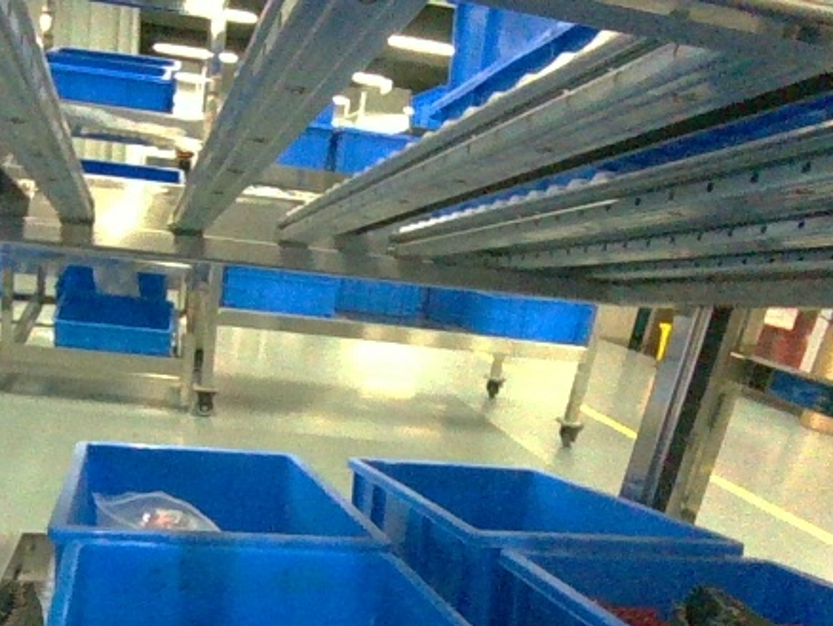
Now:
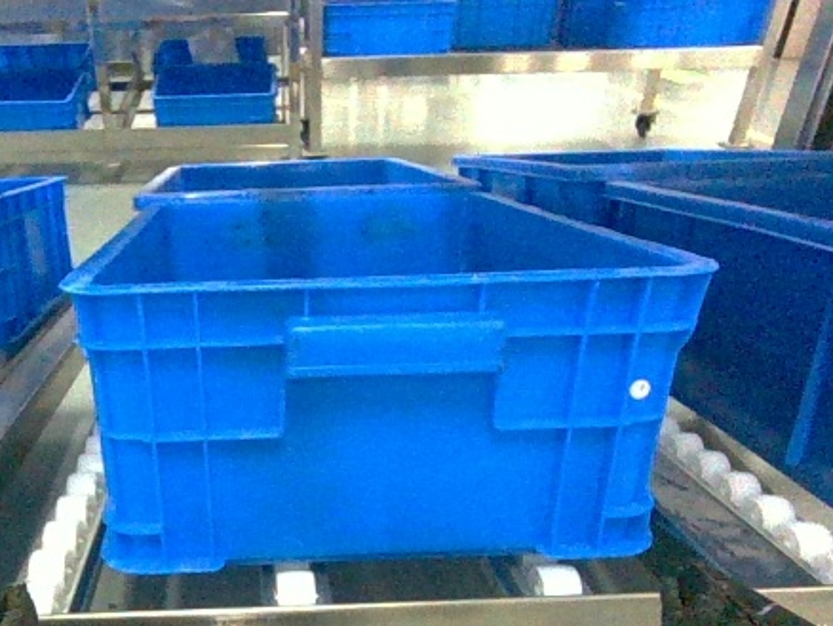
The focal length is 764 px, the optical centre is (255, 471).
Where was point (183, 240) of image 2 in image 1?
[100, 581]
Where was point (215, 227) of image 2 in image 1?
[132, 566]
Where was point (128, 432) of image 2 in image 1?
out of view
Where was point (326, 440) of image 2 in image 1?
out of view
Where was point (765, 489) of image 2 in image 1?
out of view
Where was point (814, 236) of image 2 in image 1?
out of view
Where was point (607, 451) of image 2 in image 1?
out of view
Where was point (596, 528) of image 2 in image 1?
out of view
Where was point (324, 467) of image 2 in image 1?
out of view
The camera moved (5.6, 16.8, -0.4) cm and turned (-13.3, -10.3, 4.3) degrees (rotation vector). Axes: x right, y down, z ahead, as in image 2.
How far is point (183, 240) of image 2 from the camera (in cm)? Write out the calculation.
In image 1: (100, 581)
Lens distortion: small
Without the rotation = (100, 581) rotated by (13.3, 10.3, -4.3) degrees = (242, 408)
Disparity in y = 408 - 240 = 168 px
Pixels from centre = 408 - 471 = -63 px
Depth = (focal length * move down - pixels from centre * move ahead) / disparity = (764 * 16.8 - (-63) * (-0.4)) / 168 = (12835.2 - 25.2) / 168 = 12810 / 168 = 76.2 cm
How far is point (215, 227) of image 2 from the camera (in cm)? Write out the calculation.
In image 1: (132, 566)
Lens distortion: small
Without the rotation = (132, 566) rotated by (13.3, 10.3, -4.3) degrees = (272, 391)
Disparity in y = 391 - 227 = 164 px
Pixels from centre = 391 - 471 = -80 px
Depth = (focal length * move down - pixels from centre * move ahead) / disparity = (764 * 16.8 - (-80) * (-0.4)) / 164 = (12835.2 - 32) / 164 = 12803.2 / 164 = 78.1 cm
